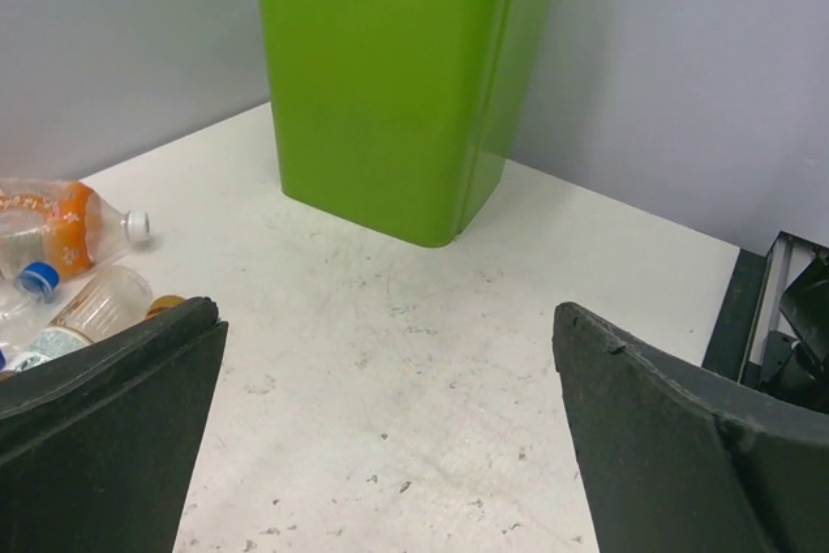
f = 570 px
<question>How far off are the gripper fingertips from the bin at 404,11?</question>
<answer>40.0 centimetres.</answer>
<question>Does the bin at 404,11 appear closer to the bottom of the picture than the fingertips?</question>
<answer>No.</answer>
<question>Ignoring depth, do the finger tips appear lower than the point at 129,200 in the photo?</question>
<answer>Yes.</answer>
